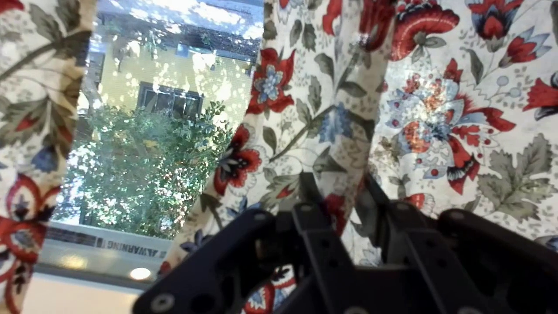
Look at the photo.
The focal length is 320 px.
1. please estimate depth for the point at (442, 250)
9.4 cm.
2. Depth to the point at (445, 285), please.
8.0 cm.
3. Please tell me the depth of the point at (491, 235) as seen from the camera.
11.3 cm.
